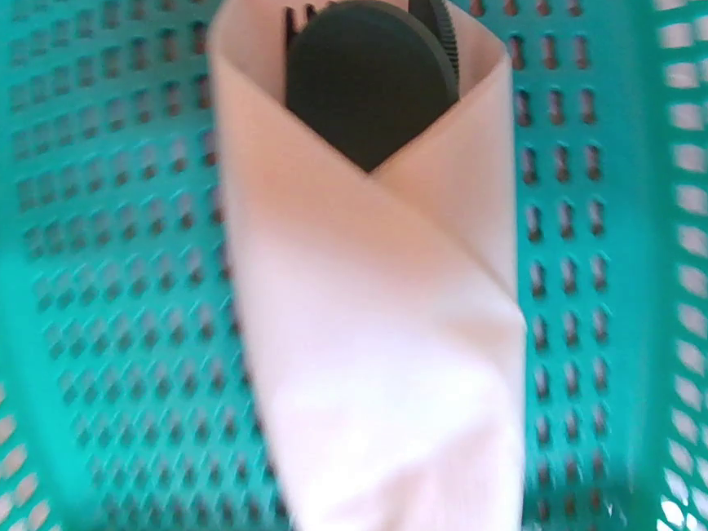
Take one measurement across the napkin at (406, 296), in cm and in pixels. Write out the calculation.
Physical size ~ 6.1 cm
Opposite edges: (238, 312), (516, 287)
Size in the image = sqrt((516 - 238)**2 + (312 - 287)**2) = 279 px
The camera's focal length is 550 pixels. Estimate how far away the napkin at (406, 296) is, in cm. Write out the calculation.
Depth = focal length * physical size / size in the image = 550 * 6.1 / 279 = 12.0 cm
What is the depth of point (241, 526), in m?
0.160
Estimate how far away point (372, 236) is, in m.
0.107
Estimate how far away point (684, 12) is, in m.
0.114
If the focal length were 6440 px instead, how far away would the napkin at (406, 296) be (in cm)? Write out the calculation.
Depth = focal length * physical size / size in the image = 6440 * 6.1 / 279 = 140.8 cm
